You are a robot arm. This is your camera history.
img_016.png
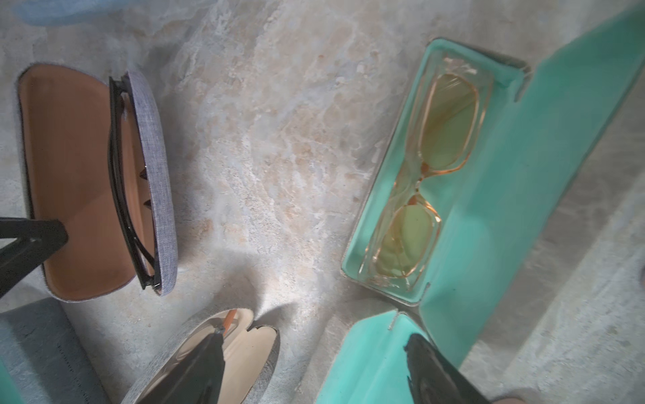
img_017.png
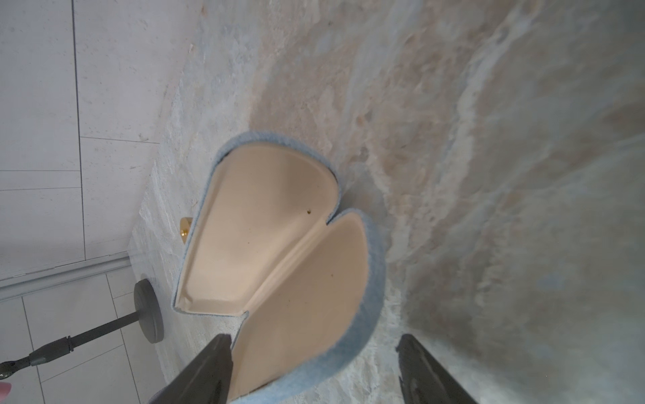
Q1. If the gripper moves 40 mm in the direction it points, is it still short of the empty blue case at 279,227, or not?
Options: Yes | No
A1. Yes

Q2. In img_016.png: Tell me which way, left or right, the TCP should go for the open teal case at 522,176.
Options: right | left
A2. right

